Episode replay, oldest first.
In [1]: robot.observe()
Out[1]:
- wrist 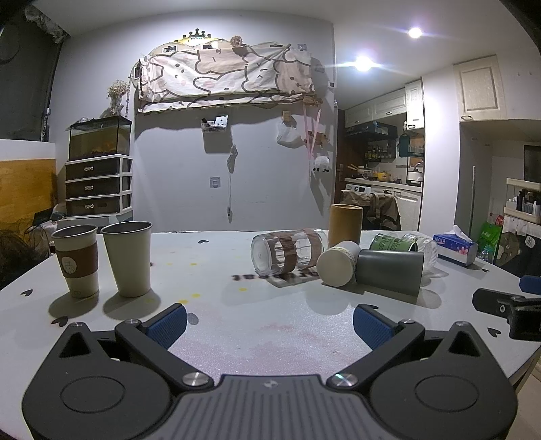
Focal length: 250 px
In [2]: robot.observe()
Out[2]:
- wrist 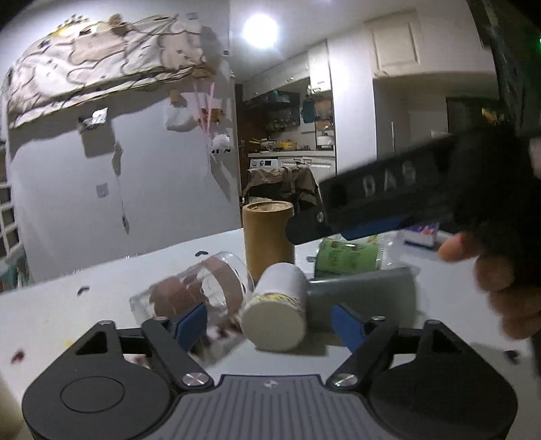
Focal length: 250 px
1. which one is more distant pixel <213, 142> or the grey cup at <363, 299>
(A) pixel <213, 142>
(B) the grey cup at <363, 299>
(A) pixel <213, 142>
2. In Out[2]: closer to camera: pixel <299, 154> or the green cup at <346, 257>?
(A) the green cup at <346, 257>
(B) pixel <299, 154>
(A) the green cup at <346, 257>
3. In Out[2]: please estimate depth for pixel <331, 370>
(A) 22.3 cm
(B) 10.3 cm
(A) 22.3 cm
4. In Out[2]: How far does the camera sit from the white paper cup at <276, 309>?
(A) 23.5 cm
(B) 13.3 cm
(A) 23.5 cm
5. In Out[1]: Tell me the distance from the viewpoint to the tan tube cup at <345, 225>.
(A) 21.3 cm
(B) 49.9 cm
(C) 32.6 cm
(B) 49.9 cm
